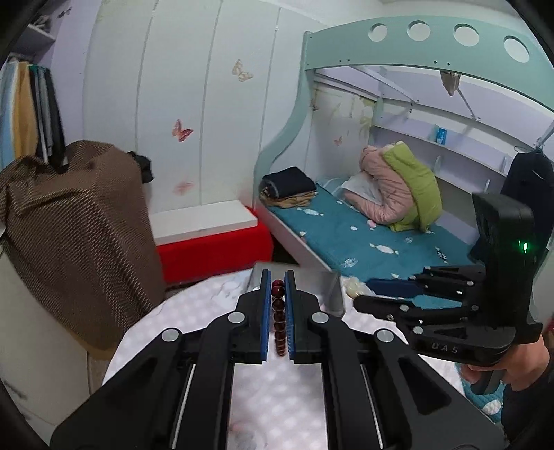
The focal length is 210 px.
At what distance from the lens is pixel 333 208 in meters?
1.412

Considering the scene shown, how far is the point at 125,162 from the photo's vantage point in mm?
664

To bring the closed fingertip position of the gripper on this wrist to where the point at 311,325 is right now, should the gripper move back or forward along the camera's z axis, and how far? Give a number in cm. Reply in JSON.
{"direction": "back", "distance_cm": 5.9}

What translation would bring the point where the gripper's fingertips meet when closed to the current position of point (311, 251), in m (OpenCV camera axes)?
(0.166, 0.108, 0.896)

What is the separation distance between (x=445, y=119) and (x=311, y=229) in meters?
1.442

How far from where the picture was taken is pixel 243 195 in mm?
1487

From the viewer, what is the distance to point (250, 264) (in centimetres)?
134.3

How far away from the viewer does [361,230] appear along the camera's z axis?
1.200 metres

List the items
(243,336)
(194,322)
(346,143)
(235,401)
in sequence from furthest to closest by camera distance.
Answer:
1. (346,143)
2. (194,322)
3. (235,401)
4. (243,336)

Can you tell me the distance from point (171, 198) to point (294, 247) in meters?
0.823

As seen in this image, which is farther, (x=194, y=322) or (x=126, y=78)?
(x=126, y=78)

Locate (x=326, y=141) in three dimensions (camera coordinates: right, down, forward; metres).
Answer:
(0.397, -0.660, 1.601)

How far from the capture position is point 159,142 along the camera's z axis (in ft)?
3.377

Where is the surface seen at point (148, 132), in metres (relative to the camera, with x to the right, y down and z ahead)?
(-0.728, -0.513, 0.964)

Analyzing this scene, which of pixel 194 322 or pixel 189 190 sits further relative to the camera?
pixel 189 190

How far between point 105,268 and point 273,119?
127.8cm

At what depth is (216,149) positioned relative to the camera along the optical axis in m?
1.231

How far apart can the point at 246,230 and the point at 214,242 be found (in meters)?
0.202

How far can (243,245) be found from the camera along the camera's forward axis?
1242 millimetres

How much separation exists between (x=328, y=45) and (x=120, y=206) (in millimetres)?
1364

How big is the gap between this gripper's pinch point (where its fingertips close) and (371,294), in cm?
11.1

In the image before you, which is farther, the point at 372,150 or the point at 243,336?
the point at 372,150

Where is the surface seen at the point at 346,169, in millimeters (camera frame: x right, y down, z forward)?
(645, -491, 1861)

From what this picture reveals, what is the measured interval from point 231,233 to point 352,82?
1.494 m

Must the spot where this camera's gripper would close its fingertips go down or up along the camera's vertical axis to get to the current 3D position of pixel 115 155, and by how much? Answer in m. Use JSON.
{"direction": "up", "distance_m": 0.297}

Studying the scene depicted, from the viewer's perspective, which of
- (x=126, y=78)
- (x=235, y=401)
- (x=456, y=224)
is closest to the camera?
(x=235, y=401)

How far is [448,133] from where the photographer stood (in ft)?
3.717
